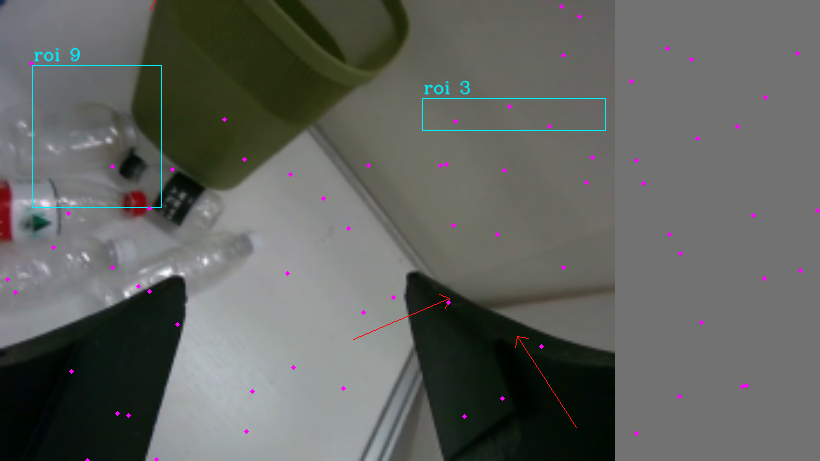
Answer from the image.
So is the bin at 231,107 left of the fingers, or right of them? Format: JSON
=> {"answer": "left"}
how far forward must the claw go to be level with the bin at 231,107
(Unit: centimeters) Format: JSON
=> {"answer_cm": 29.4}
